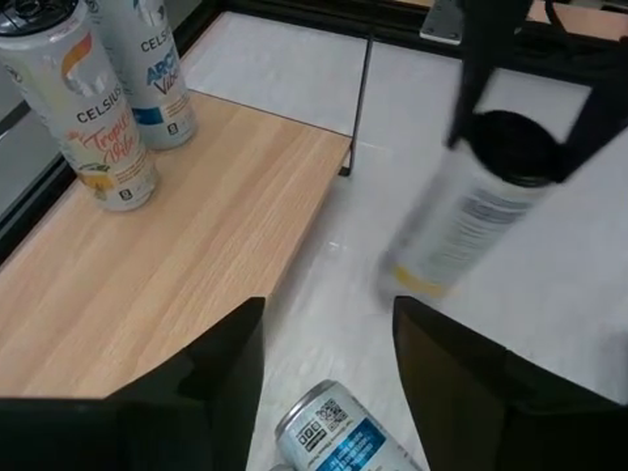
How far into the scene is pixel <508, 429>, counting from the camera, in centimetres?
Approximately 6.0 centimetres.
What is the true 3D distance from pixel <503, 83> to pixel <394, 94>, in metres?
Around 0.129 metres, point to point.
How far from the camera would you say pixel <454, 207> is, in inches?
Maybe 9.6 inches.
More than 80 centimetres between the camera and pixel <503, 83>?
nope
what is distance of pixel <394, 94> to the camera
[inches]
About 19.5 inches from the camera.
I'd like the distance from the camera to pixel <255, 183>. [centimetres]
36.0 centimetres or so.
